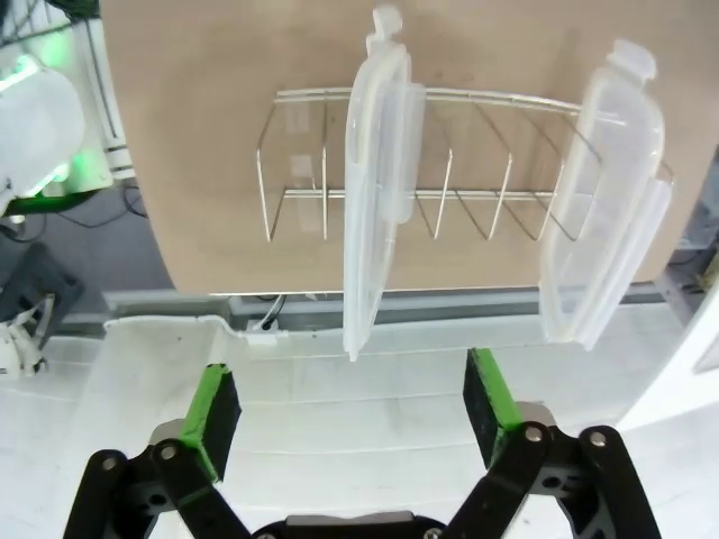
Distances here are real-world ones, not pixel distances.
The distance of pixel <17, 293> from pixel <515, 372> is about 2.2 metres.
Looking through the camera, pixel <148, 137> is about 0.3 metres away.
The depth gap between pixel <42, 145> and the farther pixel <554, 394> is 1.1 metres.
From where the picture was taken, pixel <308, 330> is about 1.8 metres away.
